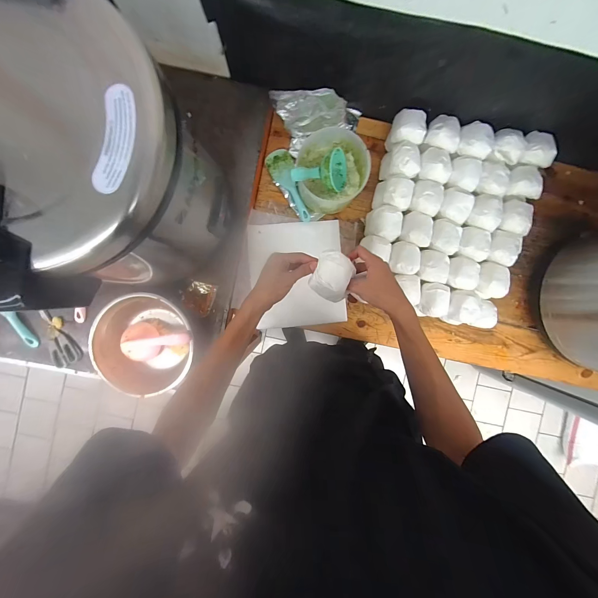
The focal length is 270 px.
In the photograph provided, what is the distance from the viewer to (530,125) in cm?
64.2

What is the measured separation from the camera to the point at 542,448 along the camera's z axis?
1.47 meters

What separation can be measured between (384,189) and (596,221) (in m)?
0.66

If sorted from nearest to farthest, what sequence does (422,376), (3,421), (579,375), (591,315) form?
(422,376), (591,315), (579,375), (3,421)

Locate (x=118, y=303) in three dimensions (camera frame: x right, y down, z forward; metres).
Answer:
(-0.416, 0.011, 0.618)

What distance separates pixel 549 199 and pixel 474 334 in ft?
1.40

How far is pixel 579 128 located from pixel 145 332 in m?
1.14

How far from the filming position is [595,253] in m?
0.57

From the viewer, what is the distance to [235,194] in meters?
0.65

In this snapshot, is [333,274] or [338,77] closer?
[333,274]

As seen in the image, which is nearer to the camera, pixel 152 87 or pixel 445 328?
pixel 152 87

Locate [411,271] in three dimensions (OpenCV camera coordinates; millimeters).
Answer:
(272, -68, 649)

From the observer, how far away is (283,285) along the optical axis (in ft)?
1.55

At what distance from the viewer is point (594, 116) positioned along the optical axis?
23.48 inches

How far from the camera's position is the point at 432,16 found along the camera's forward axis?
0.45 m

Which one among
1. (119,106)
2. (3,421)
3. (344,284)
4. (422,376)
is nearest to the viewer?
(119,106)

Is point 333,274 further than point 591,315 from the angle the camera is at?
No

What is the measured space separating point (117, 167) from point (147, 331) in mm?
432

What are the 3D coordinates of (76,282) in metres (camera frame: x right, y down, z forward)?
(-0.305, -0.023, 0.369)

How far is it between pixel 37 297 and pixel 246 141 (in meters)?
0.54

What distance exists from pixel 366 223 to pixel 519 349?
543 mm

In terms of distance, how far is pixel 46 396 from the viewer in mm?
1465

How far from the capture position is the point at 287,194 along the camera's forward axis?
70.9cm
